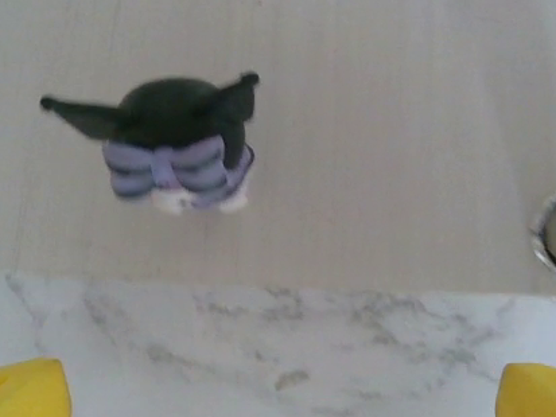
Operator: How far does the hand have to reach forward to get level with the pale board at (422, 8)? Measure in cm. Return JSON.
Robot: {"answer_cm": 12.5}
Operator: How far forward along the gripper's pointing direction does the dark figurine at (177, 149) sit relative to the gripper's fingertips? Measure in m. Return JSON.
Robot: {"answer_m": 0.051}
